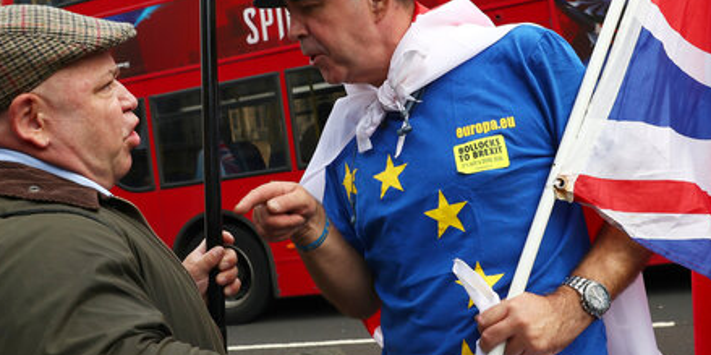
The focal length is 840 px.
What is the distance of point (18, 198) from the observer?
51.6 inches

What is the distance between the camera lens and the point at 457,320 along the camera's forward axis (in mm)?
1768

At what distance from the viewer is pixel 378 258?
191cm

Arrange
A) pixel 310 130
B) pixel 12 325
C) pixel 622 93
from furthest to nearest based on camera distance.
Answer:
pixel 310 130
pixel 622 93
pixel 12 325

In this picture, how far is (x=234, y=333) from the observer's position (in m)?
8.25

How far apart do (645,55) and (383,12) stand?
59cm

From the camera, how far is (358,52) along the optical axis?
1.95 m

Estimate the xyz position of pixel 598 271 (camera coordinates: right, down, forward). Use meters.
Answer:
(0.49, 0.19, 1.71)

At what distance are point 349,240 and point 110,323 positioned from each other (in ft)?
3.28

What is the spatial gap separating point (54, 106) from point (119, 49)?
25.0 ft

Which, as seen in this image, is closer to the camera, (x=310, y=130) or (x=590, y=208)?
(x=590, y=208)

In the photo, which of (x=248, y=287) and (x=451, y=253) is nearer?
(x=451, y=253)

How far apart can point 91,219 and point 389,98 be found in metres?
0.82

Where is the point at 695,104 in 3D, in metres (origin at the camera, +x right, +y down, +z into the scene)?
(0.74, -0.16, 1.82)

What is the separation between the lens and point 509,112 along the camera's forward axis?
179 cm

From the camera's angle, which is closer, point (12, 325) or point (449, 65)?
point (12, 325)

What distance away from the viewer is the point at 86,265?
1146 millimetres

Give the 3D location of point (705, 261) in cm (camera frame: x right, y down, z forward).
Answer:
(71, 17, 171)

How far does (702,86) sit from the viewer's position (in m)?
1.82

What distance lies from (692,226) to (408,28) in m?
0.77

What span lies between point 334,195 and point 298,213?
0.64ft

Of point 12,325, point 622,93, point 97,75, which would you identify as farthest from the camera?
point 622,93

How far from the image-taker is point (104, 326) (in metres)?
1.10
